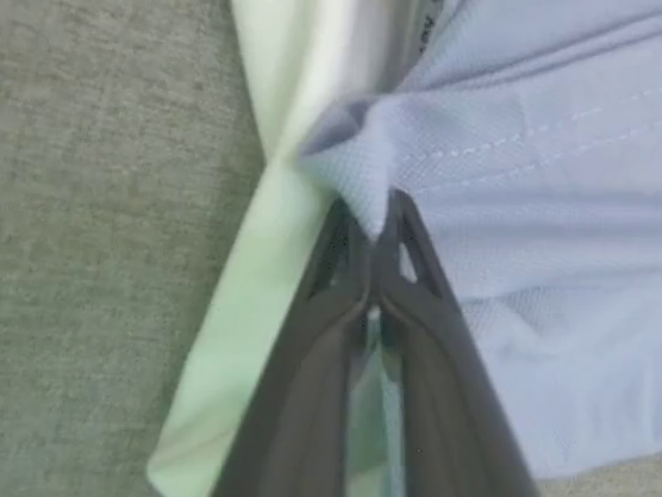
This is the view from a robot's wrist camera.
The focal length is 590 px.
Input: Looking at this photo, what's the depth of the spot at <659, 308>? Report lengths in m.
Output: 0.16 metres
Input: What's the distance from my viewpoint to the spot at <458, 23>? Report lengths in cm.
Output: 10 centimetres
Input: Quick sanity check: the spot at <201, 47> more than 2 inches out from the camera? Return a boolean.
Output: true
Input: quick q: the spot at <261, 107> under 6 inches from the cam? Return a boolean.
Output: true
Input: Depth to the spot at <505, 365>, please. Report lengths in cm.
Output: 14 centimetres
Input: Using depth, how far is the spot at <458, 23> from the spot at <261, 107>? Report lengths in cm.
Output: 4 centimetres
